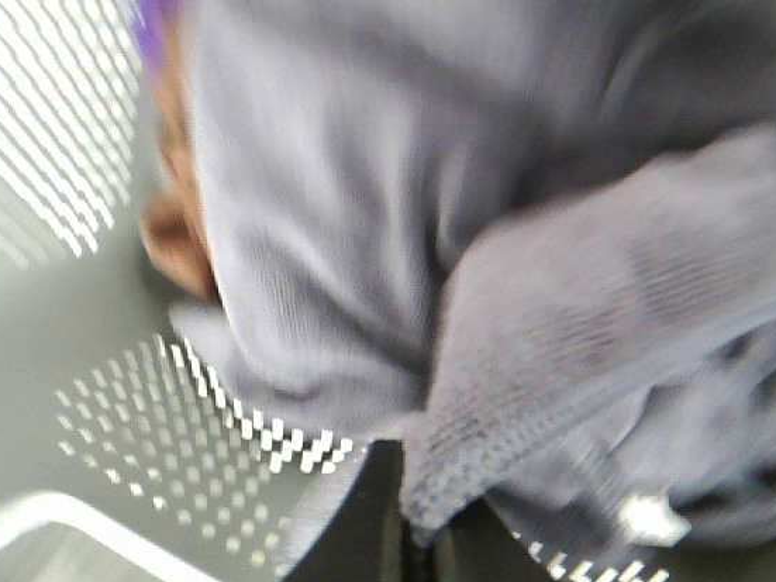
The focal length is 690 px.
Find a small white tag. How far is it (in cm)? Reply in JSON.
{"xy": [649, 519], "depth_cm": 29.3}
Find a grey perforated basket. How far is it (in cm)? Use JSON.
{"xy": [127, 422], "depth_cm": 29.0}
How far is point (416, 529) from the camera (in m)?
0.095
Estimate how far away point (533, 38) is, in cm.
22.8
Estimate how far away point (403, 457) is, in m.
0.108
